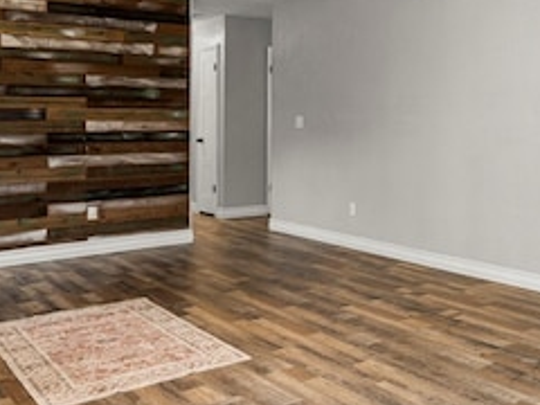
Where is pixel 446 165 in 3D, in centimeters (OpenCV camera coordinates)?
(147, -30, 571)

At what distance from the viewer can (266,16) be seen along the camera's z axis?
8836 mm

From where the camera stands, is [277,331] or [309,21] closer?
[277,331]

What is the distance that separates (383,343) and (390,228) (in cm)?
245

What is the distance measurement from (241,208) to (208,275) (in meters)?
3.20

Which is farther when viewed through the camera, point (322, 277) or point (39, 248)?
point (39, 248)

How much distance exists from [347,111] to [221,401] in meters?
3.98

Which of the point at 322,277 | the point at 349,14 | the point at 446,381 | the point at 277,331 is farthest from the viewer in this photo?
the point at 349,14

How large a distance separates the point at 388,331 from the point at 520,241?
1.47m

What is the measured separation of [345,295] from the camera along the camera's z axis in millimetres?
5136

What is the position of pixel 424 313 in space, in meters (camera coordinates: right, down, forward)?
(1.01, 0.72, 4.56)

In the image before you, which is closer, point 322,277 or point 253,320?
point 253,320

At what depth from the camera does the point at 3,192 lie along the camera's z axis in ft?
21.8

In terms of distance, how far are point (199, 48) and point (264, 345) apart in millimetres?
6140

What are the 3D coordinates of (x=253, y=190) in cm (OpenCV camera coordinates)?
(-16, -18, 920)

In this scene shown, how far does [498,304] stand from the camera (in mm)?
4650

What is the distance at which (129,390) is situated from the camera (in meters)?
3.69

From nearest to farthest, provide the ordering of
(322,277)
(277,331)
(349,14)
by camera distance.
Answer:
(277,331), (322,277), (349,14)

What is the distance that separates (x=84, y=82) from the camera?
6793 millimetres

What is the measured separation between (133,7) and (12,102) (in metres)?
1.34

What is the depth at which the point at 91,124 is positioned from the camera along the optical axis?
6.89 m

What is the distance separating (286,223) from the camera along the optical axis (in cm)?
793

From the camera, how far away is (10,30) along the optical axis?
21.1ft
